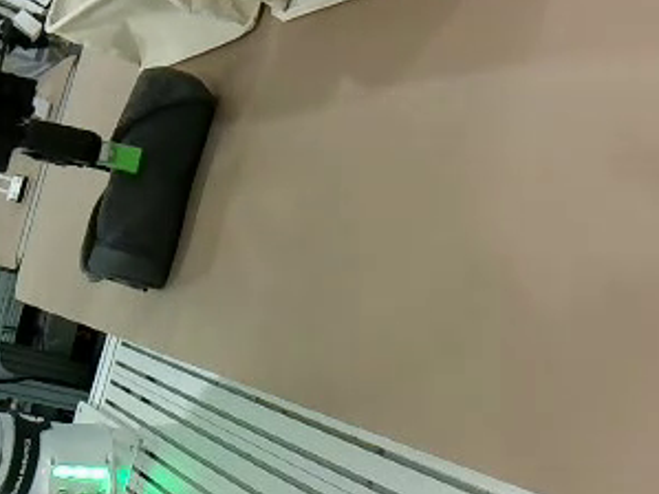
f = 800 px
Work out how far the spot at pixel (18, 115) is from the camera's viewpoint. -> 67.8 cm
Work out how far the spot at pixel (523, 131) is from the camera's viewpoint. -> 44.7 cm
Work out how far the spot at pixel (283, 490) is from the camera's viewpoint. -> 74.9 cm
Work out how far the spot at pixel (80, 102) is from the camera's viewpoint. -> 119.4 cm
